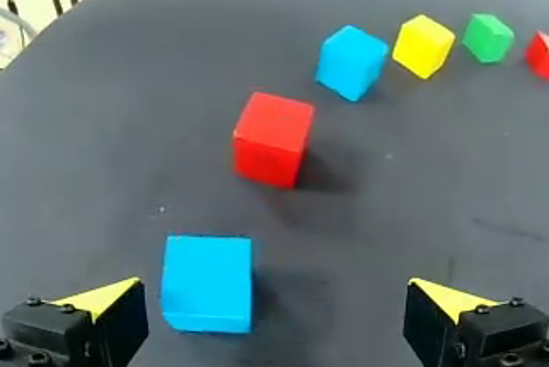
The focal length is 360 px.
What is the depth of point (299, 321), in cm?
13.7
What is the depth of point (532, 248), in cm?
16.4
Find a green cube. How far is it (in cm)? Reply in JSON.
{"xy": [488, 38], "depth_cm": 25.1}
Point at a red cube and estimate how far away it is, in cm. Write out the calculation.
Location: (275, 123)
Edge pixels: (258, 179), (281, 97)
Apparent size = √((281 − 258)² + (179 − 97)²) = 85 px
True size ≈ 4.0 cm
Depth = focal length × true size / apparent size = 360 × 4.0 / 85 = 16.9 cm
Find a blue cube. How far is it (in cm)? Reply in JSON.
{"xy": [207, 268], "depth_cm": 11.8}
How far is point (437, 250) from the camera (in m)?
0.16
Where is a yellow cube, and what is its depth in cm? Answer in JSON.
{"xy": [423, 43], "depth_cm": 22.5}
